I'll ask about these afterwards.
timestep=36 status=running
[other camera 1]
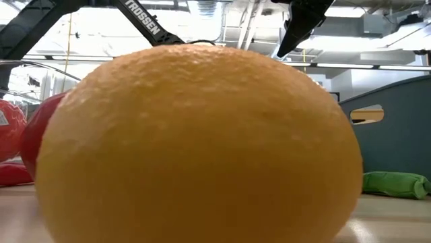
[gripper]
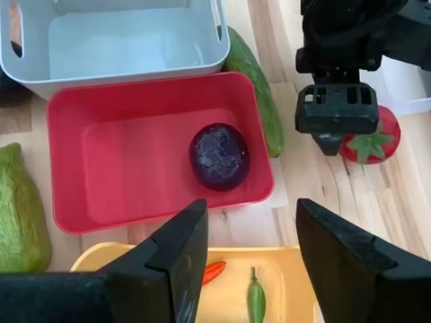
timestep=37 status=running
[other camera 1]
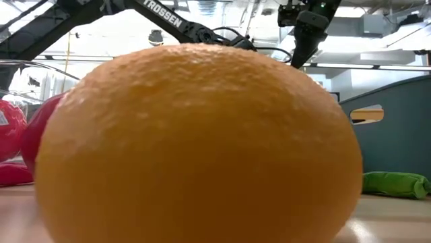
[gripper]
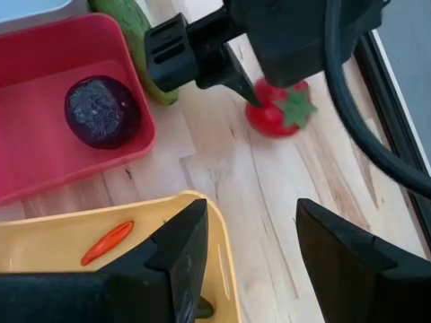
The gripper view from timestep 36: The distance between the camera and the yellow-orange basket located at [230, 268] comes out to 29.5 cm.
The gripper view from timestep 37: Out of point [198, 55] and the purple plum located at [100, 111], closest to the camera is point [198, 55].
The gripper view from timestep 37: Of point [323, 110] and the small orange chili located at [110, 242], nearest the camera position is the small orange chili located at [110, 242].
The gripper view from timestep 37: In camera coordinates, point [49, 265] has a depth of 27.4 cm.
